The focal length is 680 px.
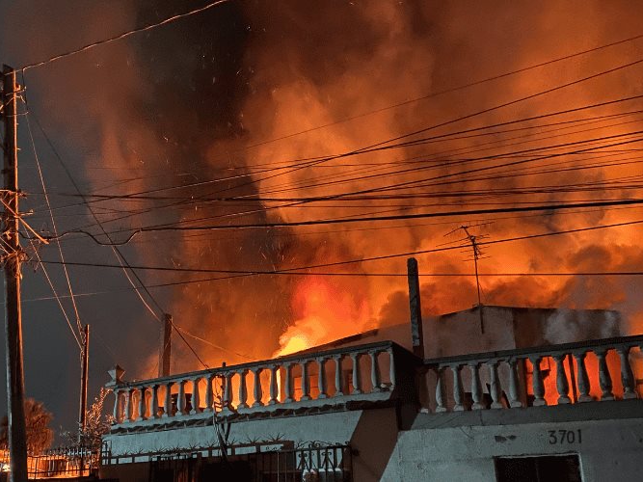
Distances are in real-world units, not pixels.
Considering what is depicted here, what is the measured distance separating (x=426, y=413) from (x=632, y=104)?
2568 cm

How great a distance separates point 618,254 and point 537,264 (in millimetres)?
4300

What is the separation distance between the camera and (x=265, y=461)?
42.0 feet

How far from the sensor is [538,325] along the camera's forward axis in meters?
24.8

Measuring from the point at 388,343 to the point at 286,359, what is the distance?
240 centimetres

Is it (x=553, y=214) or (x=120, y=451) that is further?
(x=553, y=214)

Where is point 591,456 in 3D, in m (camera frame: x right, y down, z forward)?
(3.95, 3.16, 10.16)

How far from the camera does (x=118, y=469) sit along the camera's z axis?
47.8 ft

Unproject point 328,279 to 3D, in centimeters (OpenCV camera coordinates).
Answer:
(42, 244, 4376)

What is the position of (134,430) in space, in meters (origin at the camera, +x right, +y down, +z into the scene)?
(-4.17, 4.23, 15.09)

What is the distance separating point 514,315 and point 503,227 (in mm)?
13990

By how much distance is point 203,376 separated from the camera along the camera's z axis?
1446 centimetres

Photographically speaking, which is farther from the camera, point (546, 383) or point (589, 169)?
point (589, 169)

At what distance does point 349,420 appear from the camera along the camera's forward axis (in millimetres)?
12182

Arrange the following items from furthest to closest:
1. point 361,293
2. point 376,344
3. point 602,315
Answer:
point 361,293
point 602,315
point 376,344

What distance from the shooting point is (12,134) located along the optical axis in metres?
12.6

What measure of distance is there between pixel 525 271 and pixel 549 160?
5810mm

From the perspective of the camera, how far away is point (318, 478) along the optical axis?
1208cm

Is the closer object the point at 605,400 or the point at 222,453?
the point at 605,400

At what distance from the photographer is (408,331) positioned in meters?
25.7

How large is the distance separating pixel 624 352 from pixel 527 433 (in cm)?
193

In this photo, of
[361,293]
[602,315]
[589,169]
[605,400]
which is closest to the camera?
[605,400]

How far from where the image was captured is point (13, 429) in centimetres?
1089
